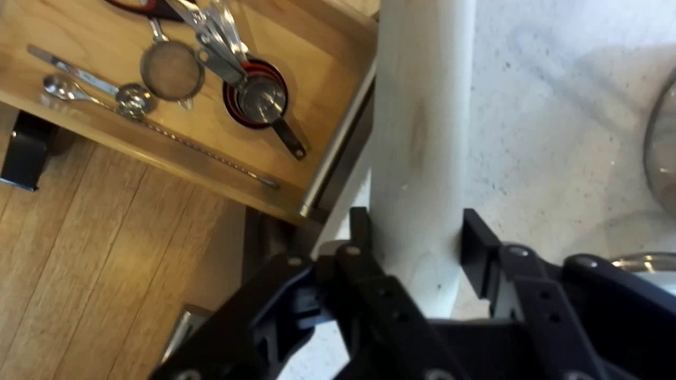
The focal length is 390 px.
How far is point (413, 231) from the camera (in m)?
0.150
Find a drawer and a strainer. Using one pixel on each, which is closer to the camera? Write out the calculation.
Drawer: at (327, 68), depth ≈ 55.8 cm
Strainer: at (172, 69), depth ≈ 50.2 cm
Depths: 50.2 < 55.8
Closer to the camera: strainer
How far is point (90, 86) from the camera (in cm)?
49.1
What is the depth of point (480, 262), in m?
0.139
